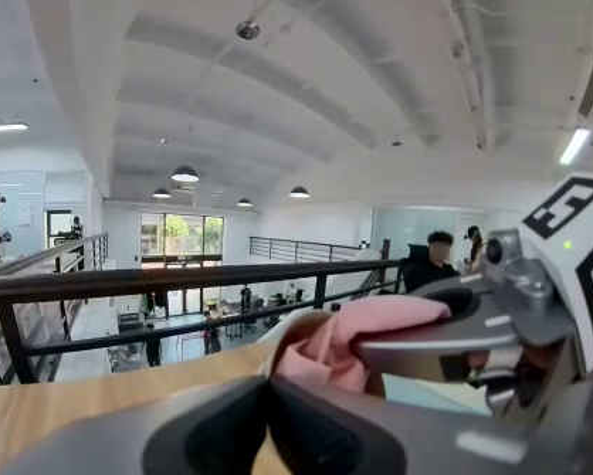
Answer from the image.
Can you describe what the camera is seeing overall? Dark gripper fingers are in the foreground, with a pink cloth held in another gripper just beyond them. Behind a dark railing is a large white room with an arched ceiling, hanging lamps and people on the floor below. A person with dark hair and a dark top is on the right.
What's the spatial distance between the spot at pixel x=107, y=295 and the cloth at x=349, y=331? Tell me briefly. Best guess: 2.4 ft.
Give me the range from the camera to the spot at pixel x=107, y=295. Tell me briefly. The camera is 1.6 ft from the spot at pixel x=107, y=295.
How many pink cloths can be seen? Just one
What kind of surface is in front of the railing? It is a light wood surface.
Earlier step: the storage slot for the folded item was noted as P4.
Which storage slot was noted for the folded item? The storage slot noted for the folded item was P4.
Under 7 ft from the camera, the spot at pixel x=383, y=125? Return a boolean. False
